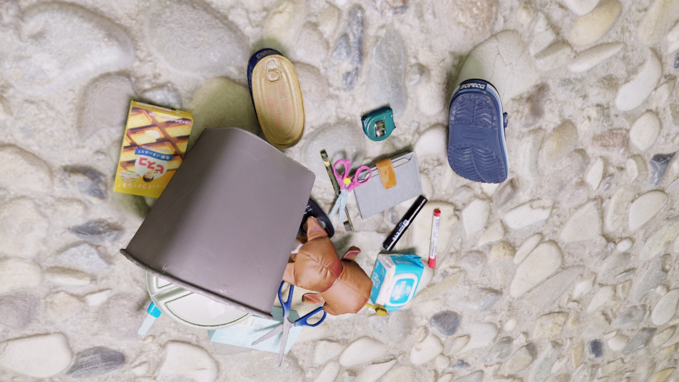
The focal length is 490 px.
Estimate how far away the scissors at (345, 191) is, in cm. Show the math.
Opposite edges: (349, 160), (330, 218)
Real size parallel to the image plane ≈ 10.9 cm
Size in pixels = sqrt((349 - 330)^2 + (218 - 160)^2) = 61 px
Depth = focal length * real size / size in pixels = 490 * 10.9 / 61 = 87.6 cm
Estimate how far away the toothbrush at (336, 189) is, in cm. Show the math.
Opposite edges: (323, 149), (350, 231)
Real size parallel to the image plane ≈ 15.8 cm
Size in pixels = sqrt((350 - 323)^2 + (231 - 149)^2) = 86 px
Depth = focal length * real size / size in pixels = 490 * 15.8 / 86 = 90.0 cm
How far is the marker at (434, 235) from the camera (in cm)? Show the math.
Opposite edges: (437, 208), (431, 268)
Real size parallel to the image plane ≈ 12.7 cm
Size in pixels = sqrt((437 - 431)^2 + (268 - 208)^2) = 60 px
Depth = focal length * real size / size in pixels = 490 * 12.7 / 60 = 103.7 cm
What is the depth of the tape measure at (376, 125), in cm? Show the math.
Opposite edges: (380, 107), (380, 141)
Real size parallel to the image plane ≈ 5.9 cm
Size in pixels = 141 - 107 = 34 px
Depth = focal length * real size / size in pixels = 490 * 5.9 / 34 = 85.0 cm
